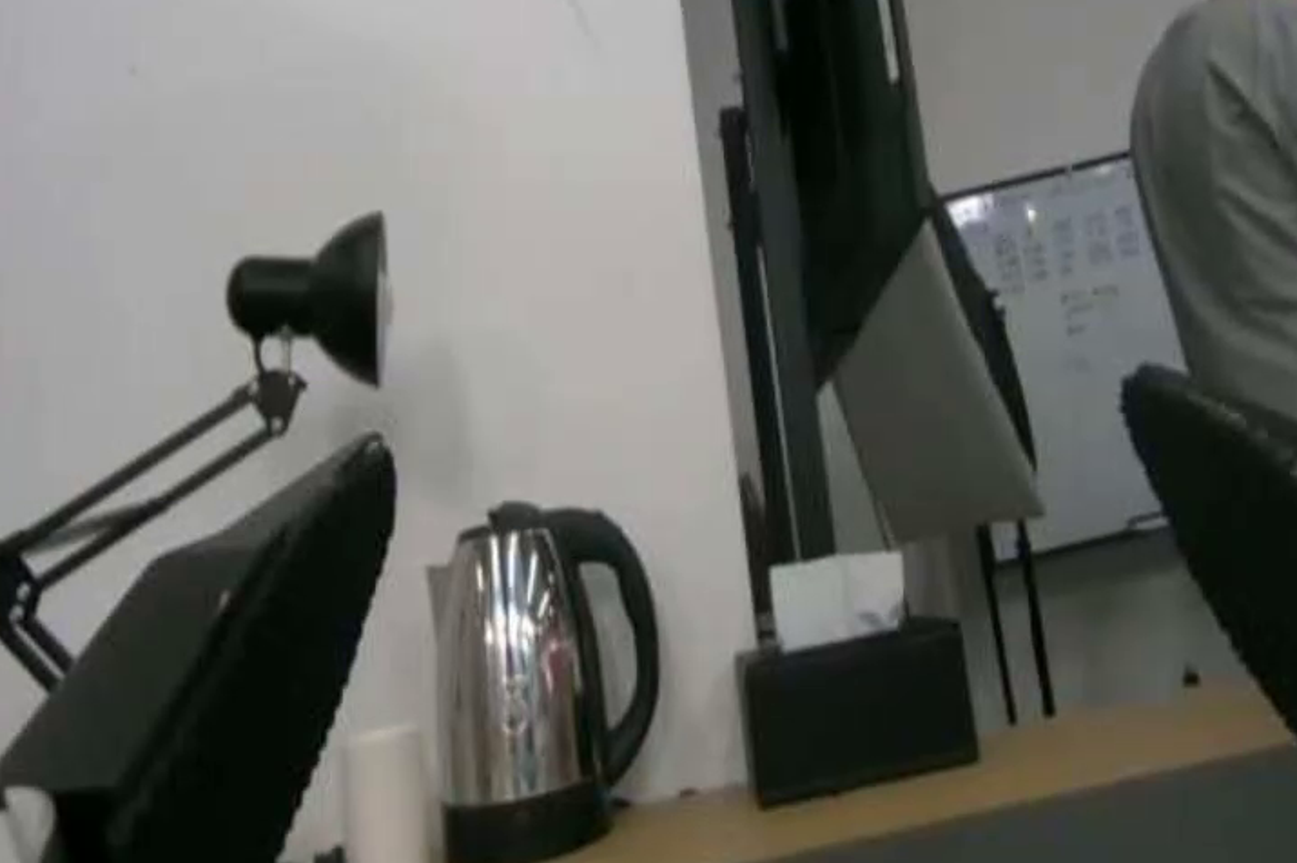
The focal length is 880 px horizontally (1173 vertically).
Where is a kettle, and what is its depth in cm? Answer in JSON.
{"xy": [532, 755], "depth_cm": 73.9}
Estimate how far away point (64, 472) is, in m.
0.931
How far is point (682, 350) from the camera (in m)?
0.932
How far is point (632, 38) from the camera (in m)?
0.979
